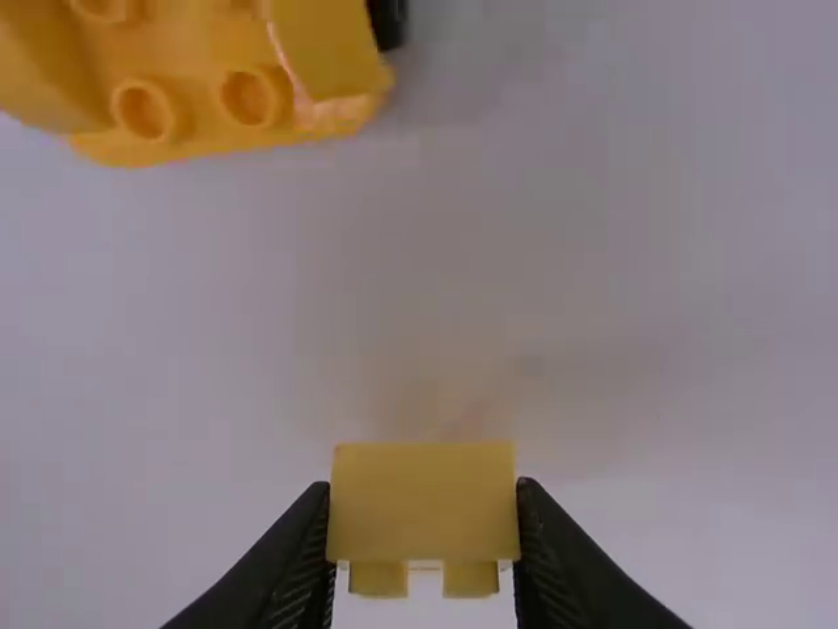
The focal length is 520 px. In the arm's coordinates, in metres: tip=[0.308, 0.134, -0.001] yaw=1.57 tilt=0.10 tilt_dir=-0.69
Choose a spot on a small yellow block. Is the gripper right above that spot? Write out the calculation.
Small yellow block: pixel (422, 526)
Spot straight below the gripper: (424, 509)
Gap right in the picture ≈ 0.000 m
Gap up in the picture ≈ 0.004 m
Picture right, in the arm's axes = (cos(yaw), sin(yaw)) = (cos(1.57), sin(1.57)) = (0.001, 1.000)
Picture up, in the arm's axes = (-sin(yaw), cos(yaw)) = (-1.000, 0.001)
Move = gap right × picture right + gap up × picture up = 0.000 × (0.001, 1.000) + 0.004 × (-1.000, 0.001) = (-0.004, 0.000) m
Target = tip + move = (0.308, 0.134) + (-0.004, 0.000) = (0.304, 0.134) m
Distance to move = √((-0.004)² + 0.000²) = 0.004 m
Lined up (within 0.02 m)? 0.004 < 0.02, so yes
